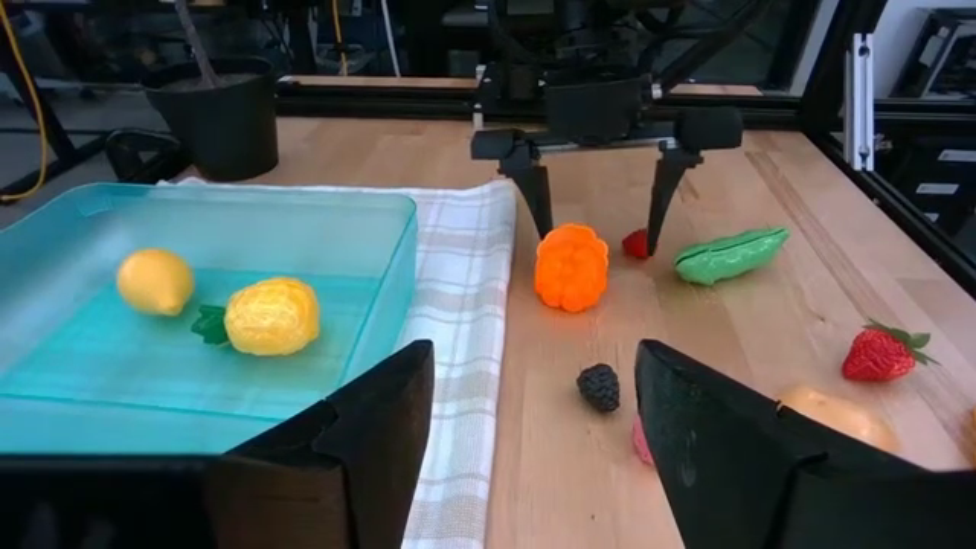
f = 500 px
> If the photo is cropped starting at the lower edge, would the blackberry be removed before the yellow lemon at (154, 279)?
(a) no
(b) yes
(b)
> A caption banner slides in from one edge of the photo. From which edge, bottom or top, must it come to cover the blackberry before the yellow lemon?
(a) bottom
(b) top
(a)
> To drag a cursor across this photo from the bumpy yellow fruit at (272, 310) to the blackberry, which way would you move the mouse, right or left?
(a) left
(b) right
(b)
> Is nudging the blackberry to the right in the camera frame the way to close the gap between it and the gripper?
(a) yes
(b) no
(b)
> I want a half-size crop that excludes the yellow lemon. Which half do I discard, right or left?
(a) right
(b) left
(b)
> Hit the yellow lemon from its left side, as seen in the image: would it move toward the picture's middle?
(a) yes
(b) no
(a)
